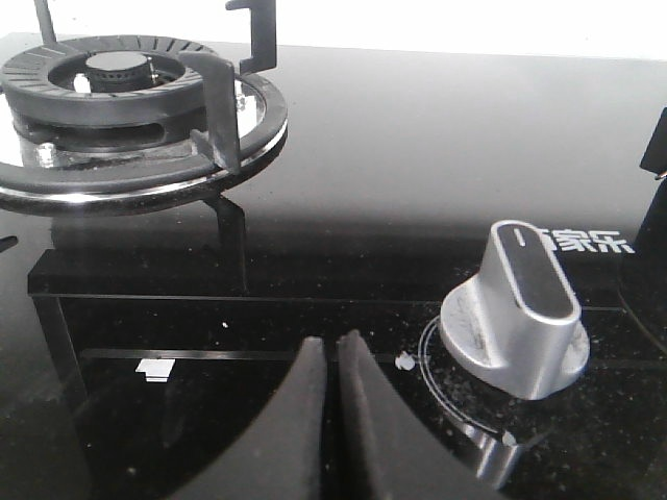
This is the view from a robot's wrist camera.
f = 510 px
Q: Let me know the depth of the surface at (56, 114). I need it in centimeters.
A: 26.7 cm.
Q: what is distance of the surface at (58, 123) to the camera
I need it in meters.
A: 0.268 m.
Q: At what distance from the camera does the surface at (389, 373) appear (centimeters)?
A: 16.7 cm.
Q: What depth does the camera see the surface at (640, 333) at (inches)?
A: 7.3 in.
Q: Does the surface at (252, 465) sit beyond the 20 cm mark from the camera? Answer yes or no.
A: No.
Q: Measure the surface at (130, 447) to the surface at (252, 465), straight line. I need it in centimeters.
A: 9.3 cm.
